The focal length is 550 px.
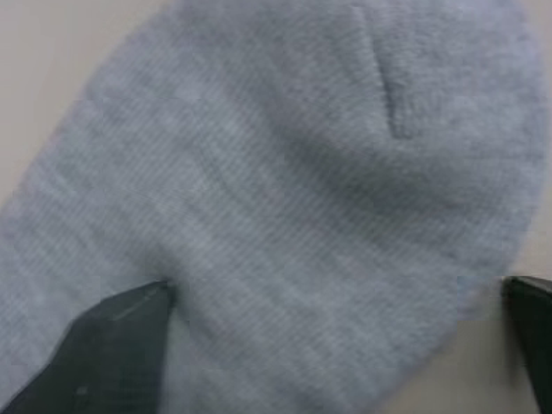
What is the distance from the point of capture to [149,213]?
9.8 centimetres

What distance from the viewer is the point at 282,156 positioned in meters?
0.092

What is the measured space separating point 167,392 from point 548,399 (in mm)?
61

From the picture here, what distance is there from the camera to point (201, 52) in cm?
10.1

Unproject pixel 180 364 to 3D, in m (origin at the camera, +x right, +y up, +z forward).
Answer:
(-0.016, -0.027, 0.091)

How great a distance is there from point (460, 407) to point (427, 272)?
27 mm

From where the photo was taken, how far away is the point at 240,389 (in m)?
0.088

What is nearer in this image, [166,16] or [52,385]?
[52,385]

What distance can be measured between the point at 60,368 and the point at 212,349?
2.8 centimetres

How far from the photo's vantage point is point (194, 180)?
0.318 ft

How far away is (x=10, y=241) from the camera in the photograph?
0.347 ft

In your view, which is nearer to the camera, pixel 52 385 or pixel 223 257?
pixel 52 385

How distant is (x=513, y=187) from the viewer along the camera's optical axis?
8.4cm

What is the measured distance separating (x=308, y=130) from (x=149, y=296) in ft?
0.119

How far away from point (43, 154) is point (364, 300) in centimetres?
7.0

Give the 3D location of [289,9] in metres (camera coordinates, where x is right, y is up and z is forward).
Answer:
(0.002, 0.031, 0.089)

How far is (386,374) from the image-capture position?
3.41 inches

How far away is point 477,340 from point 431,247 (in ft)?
0.069

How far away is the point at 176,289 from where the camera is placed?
9.4 cm

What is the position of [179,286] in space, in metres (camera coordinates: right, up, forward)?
(-0.017, -0.014, 0.094)
